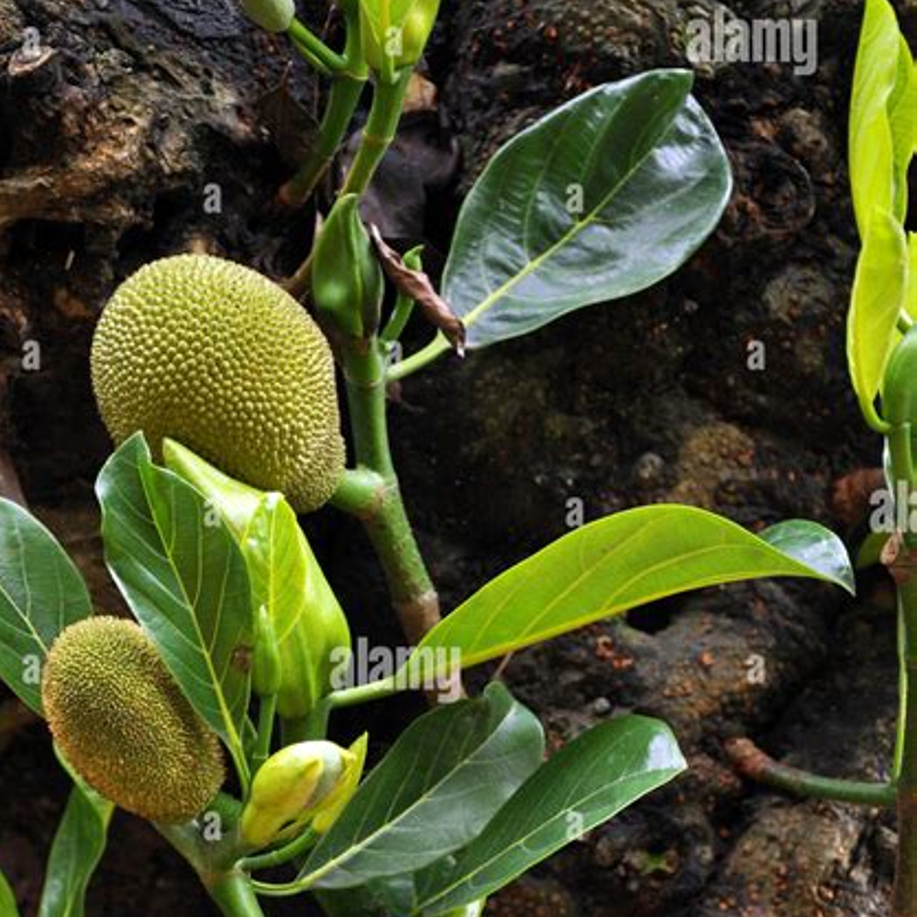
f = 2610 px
Does the green bud @ <275, 588> lie beyond 180 cm of the camera? Answer yes or no. -> no
I want to know how far the green leaf @ <627, 577> is from the camera. Answer in cm. Digits only. -> 77.1
Tell me the distance from the viewpoint to the surface at <880, 308>. Answer in cm. Digits only. -> 79.6
Ranking the surface at <16, 845> and the surface at <489, 632> by distance from the camera, which comes out farther? -> surface at <16, 845>
Work out how far the green bud @ <275, 588> is from the green leaf @ <627, 577>. Answer in cm. Digits only. -> 10.4
So how far is the surface at <16, 845> from the surface at <489, 632>, in cm? Digits only. -> 29.1
Please tell me the depth of the surface at <23, 658> as seen from the camera. Answer in cm. Digits only. -> 80.5
